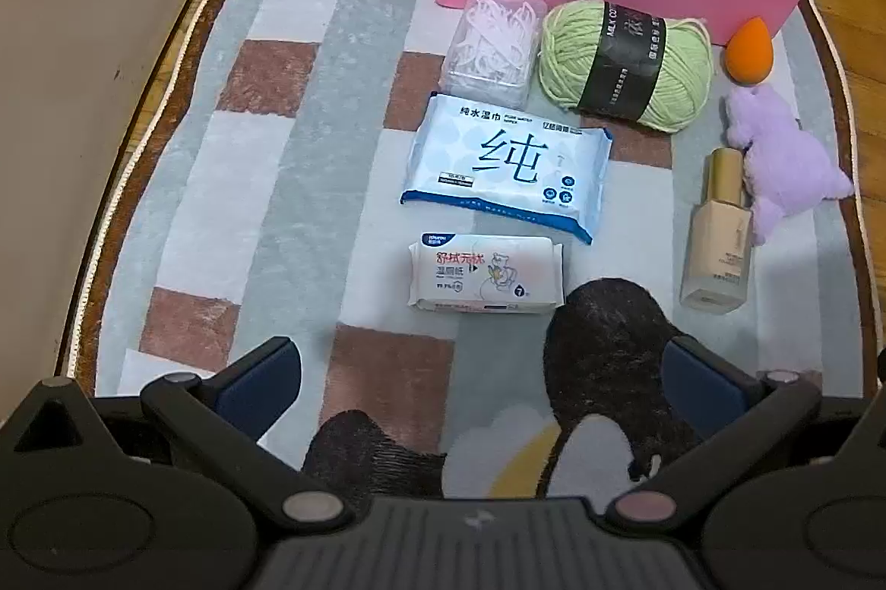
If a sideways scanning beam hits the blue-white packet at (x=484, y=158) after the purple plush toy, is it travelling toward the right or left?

left

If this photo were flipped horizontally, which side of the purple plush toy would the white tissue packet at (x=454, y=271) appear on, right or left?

right

